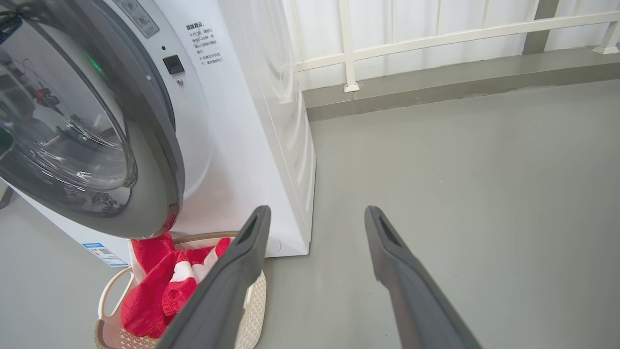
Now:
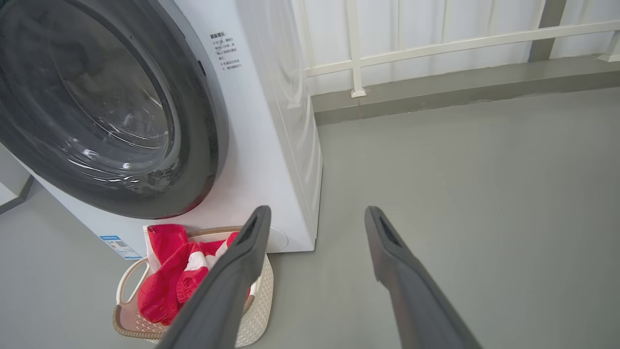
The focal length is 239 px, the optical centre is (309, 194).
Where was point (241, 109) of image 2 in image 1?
[225, 108]
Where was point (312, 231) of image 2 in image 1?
[305, 234]
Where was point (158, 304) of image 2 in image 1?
[143, 317]
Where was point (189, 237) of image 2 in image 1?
[176, 244]
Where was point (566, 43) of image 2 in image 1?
[561, 35]
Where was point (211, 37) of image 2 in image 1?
[187, 28]
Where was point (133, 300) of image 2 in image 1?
[116, 313]
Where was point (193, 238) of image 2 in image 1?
[181, 245]
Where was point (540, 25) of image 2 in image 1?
[536, 16]
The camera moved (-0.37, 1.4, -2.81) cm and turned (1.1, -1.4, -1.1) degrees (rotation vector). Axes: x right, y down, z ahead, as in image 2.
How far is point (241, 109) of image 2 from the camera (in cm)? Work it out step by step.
Same point in image 1: (225, 108)
Lens distortion: small
Corrected for the turn = (225, 108) rotated by (-1.1, 1.4, 1.1) degrees = (234, 112)
Parallax in x = 234 − 241 = -7 px, too small to triangulate
Depth ≈ 37.4 cm
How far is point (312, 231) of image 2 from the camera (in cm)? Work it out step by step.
Same point in image 1: (305, 234)
Lens distortion: small
Corrected for the turn = (305, 234) rotated by (-1.1, 1.4, 1.1) degrees = (310, 239)
Parallax in y = 239 − 231 = 8 px, too small to triangulate
Depth ≈ 58.6 cm
